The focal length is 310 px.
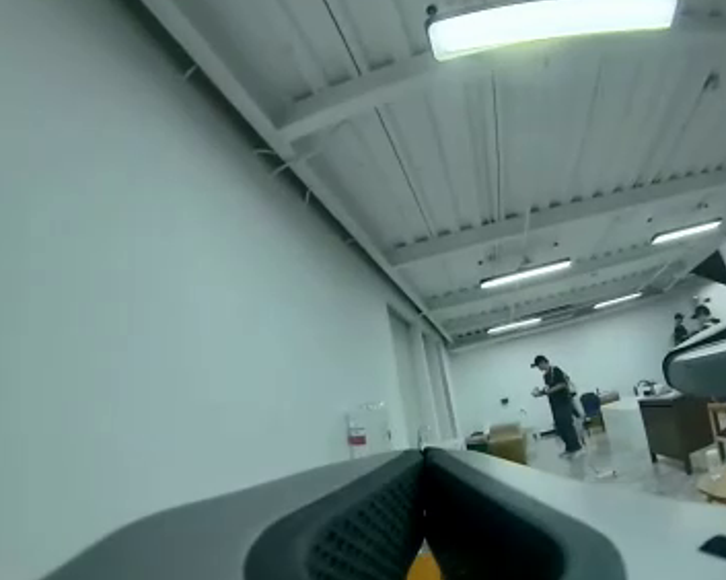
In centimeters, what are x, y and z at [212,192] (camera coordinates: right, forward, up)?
(-71.5, 141.0, 45.6)

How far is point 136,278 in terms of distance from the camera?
98.0cm

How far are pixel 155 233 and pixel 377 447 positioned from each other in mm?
1713

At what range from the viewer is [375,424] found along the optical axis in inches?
77.46

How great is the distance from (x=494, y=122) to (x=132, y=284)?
222.2cm

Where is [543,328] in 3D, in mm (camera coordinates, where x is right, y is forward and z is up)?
(2488, 3811, -530)

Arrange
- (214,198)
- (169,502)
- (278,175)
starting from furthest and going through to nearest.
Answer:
(278,175) → (214,198) → (169,502)

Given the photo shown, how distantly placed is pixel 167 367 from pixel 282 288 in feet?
2.78

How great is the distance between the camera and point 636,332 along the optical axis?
3.31 m

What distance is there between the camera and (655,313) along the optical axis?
323.9cm

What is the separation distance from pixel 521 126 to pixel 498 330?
2.83m

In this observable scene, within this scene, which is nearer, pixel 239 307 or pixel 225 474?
pixel 225 474

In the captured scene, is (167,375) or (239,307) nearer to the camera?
(167,375)

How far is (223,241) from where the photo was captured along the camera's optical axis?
1.42 m

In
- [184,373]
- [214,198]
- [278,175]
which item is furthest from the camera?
[278,175]

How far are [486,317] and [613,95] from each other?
3.12 metres

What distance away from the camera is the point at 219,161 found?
1.48m

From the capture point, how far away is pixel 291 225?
6.580 feet

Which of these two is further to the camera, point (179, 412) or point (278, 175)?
point (278, 175)

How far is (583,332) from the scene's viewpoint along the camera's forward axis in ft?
11.83

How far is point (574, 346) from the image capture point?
361.0 centimetres

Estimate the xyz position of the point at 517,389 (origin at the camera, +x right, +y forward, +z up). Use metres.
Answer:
(2.069, 3.764, -1.378)

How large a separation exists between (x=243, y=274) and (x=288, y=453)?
2.970 feet
